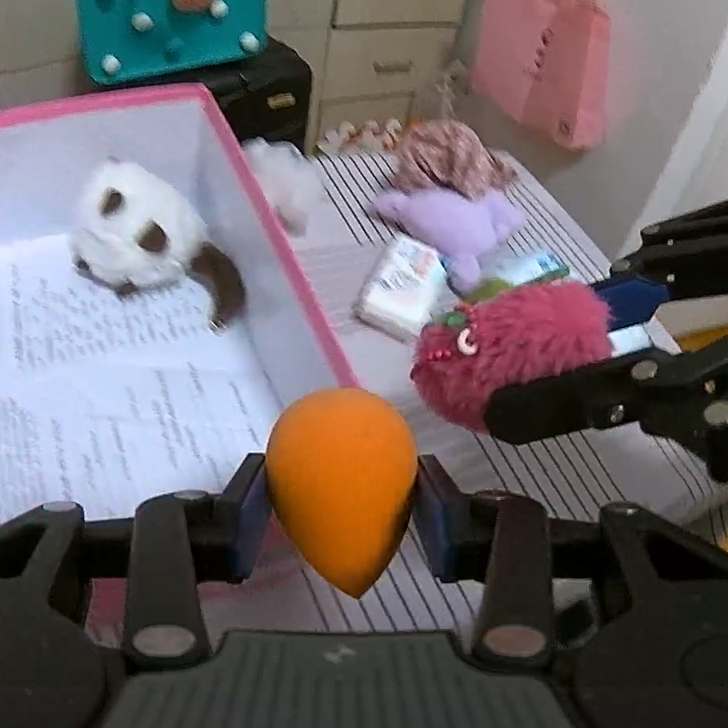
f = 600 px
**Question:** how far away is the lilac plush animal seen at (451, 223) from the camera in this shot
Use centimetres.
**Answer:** About 42 centimetres.

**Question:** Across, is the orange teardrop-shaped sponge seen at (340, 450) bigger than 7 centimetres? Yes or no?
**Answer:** No.

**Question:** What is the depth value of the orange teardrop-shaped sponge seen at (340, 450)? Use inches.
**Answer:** About 5 inches.

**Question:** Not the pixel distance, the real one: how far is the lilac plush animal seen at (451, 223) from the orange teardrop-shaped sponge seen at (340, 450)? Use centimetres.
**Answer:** About 32 centimetres.

